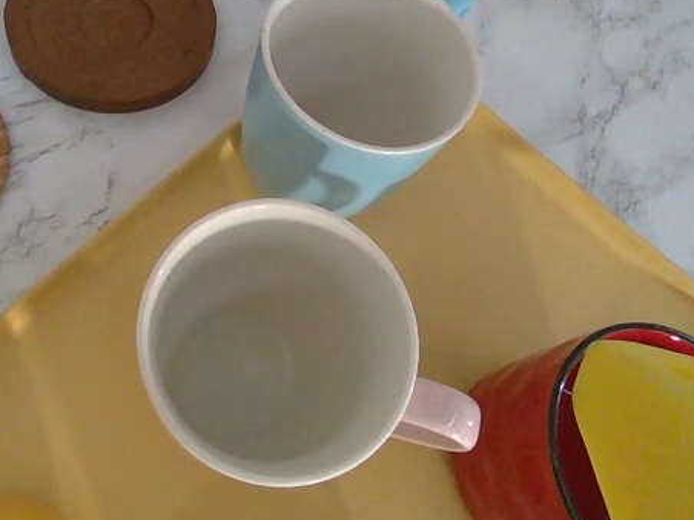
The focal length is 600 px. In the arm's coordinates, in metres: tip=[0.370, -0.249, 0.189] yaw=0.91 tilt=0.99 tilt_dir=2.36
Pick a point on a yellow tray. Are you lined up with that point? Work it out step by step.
Yellow tray: at (513, 264)
Spot straight below the gripper: (198, 436)
Error right in the picture ≈ 0.156 m
Error up in the picture ≈ 0.087 m
Picture right, in the arm's axes = (cos(yaw), sin(yaw)) = (cos(0.91), sin(0.91)) = (0.614, 0.790)
Picture up, in the arm's axes = (-sin(yaw), cos(yaw)) = (-0.790, 0.614)
Move = error right · picture right + error up · picture up = 0.156 · (0.614, 0.790) + 0.087 · (-0.790, 0.614) = (0.027, 0.177) m
Goal = tip + move = (0.370, -0.249) + (0.027, 0.177) = (0.397, -0.072) m
Distance to move = √(0.027² + 0.177²) = 0.179 m
Lined up (within 0.02 m)? 0.179 ≥ 0.02, so no
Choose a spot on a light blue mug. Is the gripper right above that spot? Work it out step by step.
Light blue mug: at (367, 72)
Spot straight below the gripper: (198, 436)
Error right in the picture ≈ 0.063 m
Error up in the picture ≈ 0.153 m
Picture right, in the arm's axes = (cos(yaw), sin(yaw)) = (cos(0.91), sin(0.91)) = (0.614, 0.790)
Picture up, in the arm's axes = (-sin(yaw), cos(yaw)) = (-0.790, 0.614)
Move = error right · picture right + error up · picture up = 0.063 · (0.614, 0.790) + 0.153 · (-0.790, 0.614) = (-0.082, 0.144) m
Goal = tip + move = (0.370, -0.249) + (-0.082, 0.144) = (0.288, -0.105) m
Distance to move = √((-0.082)² + 0.144²) = 0.166 m
Lined up (within 0.02 m)? 0.166 ≥ 0.02, so no
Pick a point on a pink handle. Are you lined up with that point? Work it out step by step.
Pink handle: at (442, 417)
Spot straight below the gripper: (198, 436)
Error right in the picture ≈ 0.069 m
Error up in the picture ≈ 0.003 m
Picture right, in the arm's axes = (cos(yaw), sin(yaw)) = (cos(0.91), sin(0.91)) = (0.614, 0.790)
Picture up, in the arm's axes = (-sin(yaw), cos(yaw)) = (-0.790, 0.614)
Move = error right · picture right + error up · picture up = 0.069 · (0.614, 0.790) + 0.003 · (-0.790, 0.614) = (0.040, 0.056) m
Goal = tip + move = (0.370, -0.249) + (0.040, 0.056) = (0.410, -0.193) m
Distance to move = √(0.040² + 0.056²) = 0.069 m
Lined up (within 0.02 m)? 0.069 ≥ 0.02, so no
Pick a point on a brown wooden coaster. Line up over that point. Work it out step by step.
Brown wooden coaster: at (108, 17)
Spot straight below the gripper: (198, 436)
Error right in the picture ≈ -0.063 m
Error up in the picture ≈ 0.206 m
Picture right, in the arm's axes = (cos(yaw), sin(yaw)) = (cos(0.91), sin(0.91)) = (0.614, 0.790)
Picture up, in the arm's axes = (-sin(yaw), cos(yaw)) = (-0.790, 0.614)
Move = error right · picture right + error up · picture up = -0.063 · (0.614, 0.790) + 0.206 · (-0.790, 0.614) = (-0.201, 0.077) m
Goal = tip + move = (0.370, -0.249) + (-0.201, 0.077) = (0.169, -0.172) m
Distance to move = √((-0.201)² + 0.077²) = 0.215 m
Lined up before moving (within 0.02 m)? 0.215 ≥ 0.02, so no
